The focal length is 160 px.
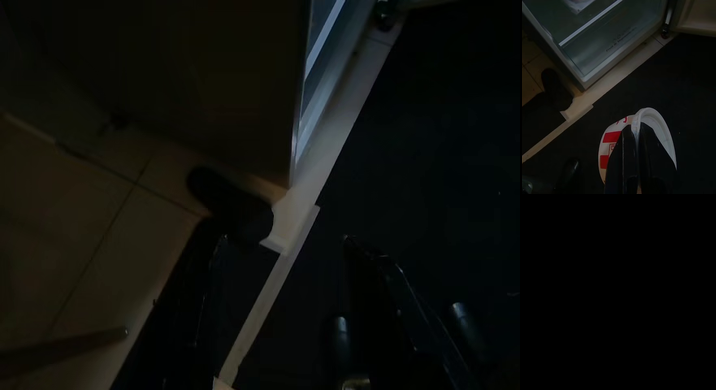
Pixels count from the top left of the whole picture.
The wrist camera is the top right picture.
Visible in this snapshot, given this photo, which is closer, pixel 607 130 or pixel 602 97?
pixel 607 130

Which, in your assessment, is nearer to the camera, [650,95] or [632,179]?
[632,179]

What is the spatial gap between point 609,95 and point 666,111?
210 millimetres

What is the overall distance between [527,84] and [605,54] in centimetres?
33.5

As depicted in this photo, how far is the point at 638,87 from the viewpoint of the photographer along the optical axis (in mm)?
604

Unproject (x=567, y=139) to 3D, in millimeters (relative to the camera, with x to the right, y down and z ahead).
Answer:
(-177, 145, 569)

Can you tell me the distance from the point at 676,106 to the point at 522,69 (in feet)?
2.008

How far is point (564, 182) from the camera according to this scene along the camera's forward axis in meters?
0.514

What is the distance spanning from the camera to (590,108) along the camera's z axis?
0.600 meters

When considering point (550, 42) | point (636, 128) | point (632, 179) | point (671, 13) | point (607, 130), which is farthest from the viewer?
point (671, 13)

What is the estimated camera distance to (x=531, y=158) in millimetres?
554

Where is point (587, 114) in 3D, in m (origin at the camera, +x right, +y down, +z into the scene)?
(-0.114, 0.062, 0.594)

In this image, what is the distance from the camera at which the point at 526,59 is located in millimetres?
680

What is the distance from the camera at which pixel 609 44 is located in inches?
21.65

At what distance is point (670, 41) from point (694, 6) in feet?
0.494

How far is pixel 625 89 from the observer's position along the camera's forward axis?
60.8 cm

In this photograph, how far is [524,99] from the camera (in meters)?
0.626
